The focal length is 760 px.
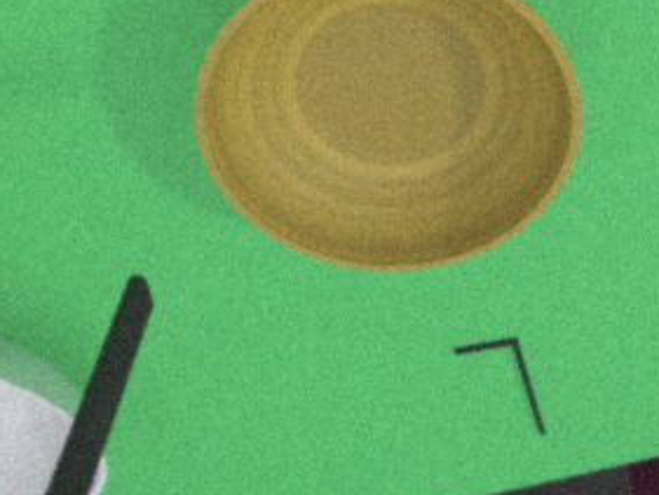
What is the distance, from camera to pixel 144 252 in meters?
0.320

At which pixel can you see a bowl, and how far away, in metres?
(388, 111), 0.256 metres

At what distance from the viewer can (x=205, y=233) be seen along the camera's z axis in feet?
1.017

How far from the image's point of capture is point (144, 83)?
262 millimetres

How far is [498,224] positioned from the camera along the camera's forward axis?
258 mm

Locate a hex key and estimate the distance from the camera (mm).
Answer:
[521,369], 354 mm

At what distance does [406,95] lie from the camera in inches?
9.86

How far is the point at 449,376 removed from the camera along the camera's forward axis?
36.7 centimetres

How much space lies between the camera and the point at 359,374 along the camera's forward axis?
37.0cm
